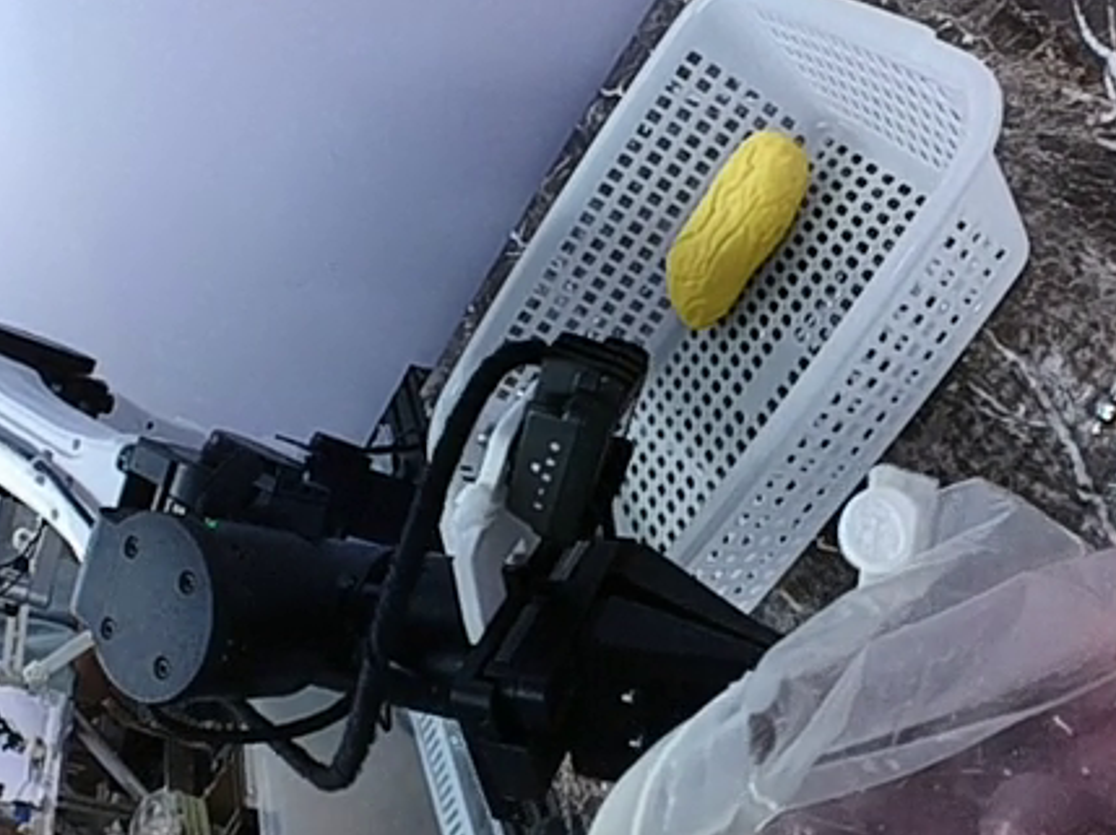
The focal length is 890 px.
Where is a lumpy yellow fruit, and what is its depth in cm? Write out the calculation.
Location: (745, 214)
Edge pixels: (678, 313), (794, 140)
Span in the image = sqrt((794 - 678)^2 + (313 - 140)^2) = 208 px
Actual span: about 11.5 cm
Depth = focal length * actual span / span in the image = 890 * 11.5 / 208 = 49.2 cm
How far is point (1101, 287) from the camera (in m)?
0.327
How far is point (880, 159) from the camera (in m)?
0.449
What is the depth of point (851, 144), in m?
0.474
